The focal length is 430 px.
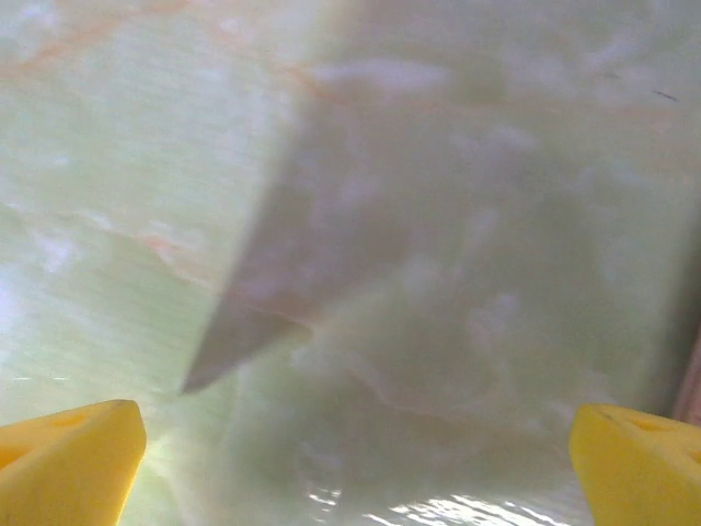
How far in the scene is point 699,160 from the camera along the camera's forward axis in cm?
10.0

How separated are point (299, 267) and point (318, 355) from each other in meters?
0.021

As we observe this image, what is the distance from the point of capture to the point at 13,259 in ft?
0.325

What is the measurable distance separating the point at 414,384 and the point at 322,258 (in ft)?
0.119

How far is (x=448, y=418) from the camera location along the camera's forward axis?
0.331 feet

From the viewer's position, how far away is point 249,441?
0.330ft

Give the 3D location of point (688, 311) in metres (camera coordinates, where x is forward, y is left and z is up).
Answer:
(0.101, -0.080, -0.012)

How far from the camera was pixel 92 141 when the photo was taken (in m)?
0.099

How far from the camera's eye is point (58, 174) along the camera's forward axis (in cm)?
9.9

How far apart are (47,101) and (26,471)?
0.080m

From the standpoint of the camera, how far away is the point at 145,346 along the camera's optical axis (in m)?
0.100

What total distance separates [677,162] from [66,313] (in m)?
0.147

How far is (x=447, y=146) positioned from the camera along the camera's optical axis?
99 mm

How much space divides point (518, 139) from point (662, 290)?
4.9cm

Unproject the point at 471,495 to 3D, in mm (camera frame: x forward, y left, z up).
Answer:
(101, -29, -55)

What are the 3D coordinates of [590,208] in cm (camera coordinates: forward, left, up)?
(10.0, -5.6, 1.3)

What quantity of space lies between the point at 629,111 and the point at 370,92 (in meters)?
0.061

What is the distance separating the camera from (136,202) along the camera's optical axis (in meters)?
0.099
